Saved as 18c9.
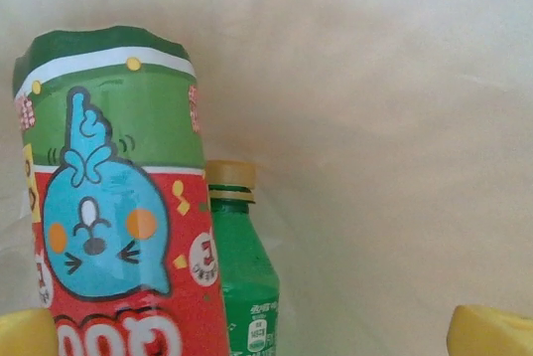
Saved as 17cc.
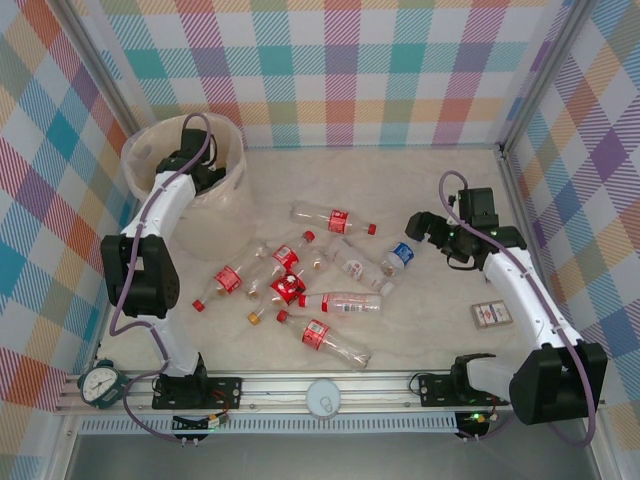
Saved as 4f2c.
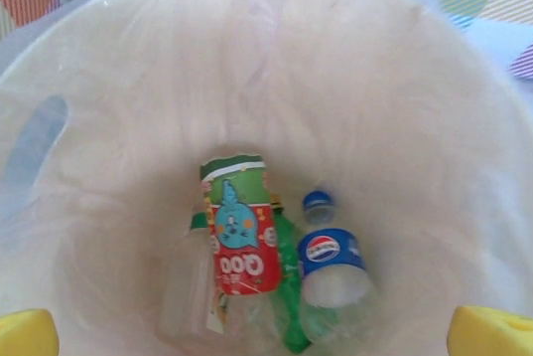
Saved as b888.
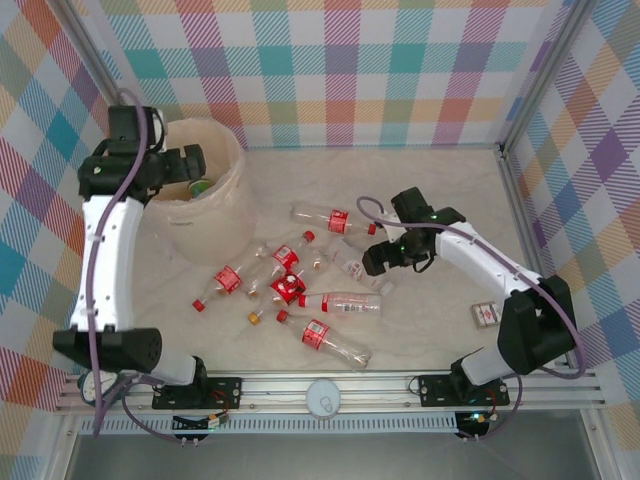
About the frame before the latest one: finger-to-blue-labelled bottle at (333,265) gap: 0.23 m
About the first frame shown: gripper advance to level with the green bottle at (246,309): 0.06 m
